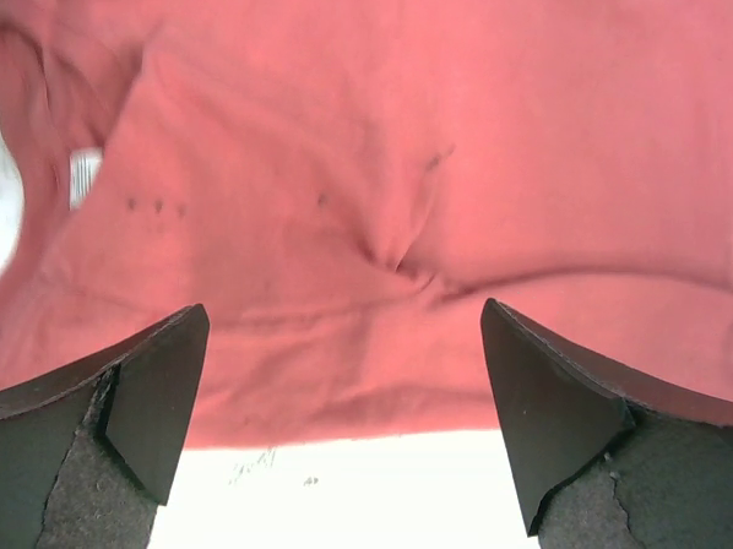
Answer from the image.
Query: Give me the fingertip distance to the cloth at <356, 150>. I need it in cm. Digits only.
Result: 17.8
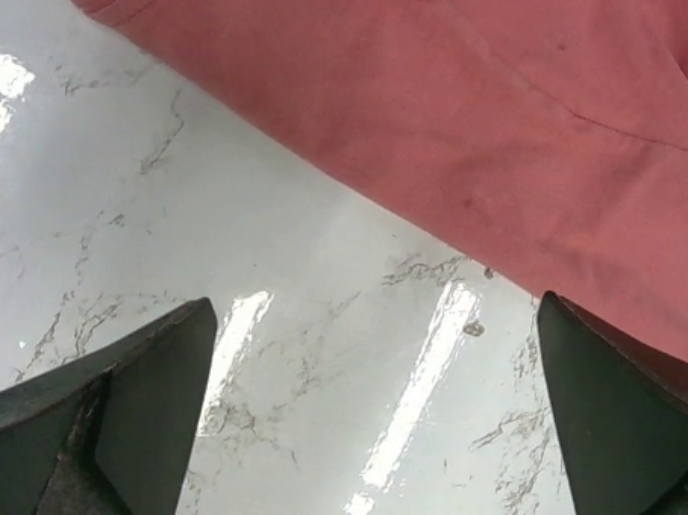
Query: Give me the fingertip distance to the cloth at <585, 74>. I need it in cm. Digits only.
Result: 15.4
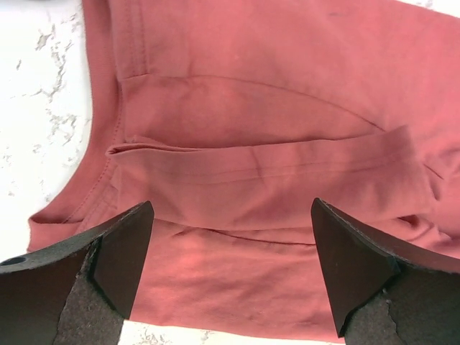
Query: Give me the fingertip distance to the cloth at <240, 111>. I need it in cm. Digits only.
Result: 7.1
